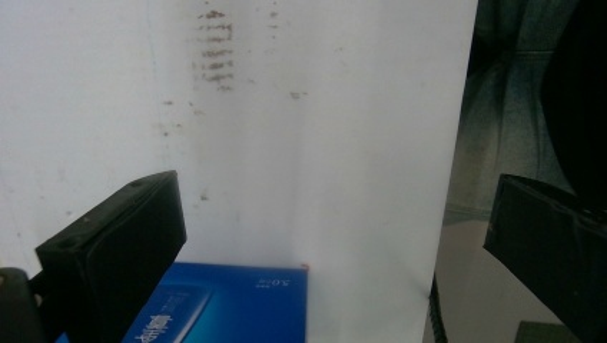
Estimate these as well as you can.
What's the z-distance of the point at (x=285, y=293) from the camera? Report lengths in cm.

30.9

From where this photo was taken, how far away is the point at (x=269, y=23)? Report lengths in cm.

28.5

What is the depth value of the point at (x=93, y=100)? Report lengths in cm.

30.8

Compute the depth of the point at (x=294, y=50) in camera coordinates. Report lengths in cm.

29.1

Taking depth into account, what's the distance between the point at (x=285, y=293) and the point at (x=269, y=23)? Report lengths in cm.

26.0

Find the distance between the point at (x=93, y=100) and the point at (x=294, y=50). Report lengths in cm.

20.6

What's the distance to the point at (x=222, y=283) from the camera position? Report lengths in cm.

32.0

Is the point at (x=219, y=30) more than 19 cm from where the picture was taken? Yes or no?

yes

